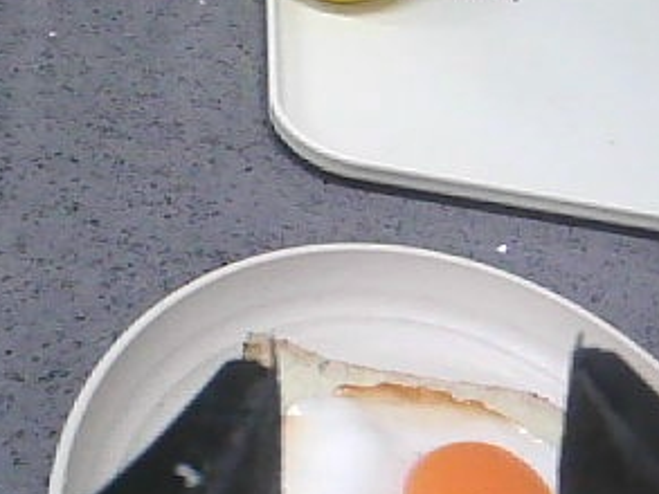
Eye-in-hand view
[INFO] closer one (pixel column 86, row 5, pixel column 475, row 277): pixel column 475, row 277
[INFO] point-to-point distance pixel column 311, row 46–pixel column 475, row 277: 163 millimetres
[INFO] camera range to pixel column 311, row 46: 471 millimetres
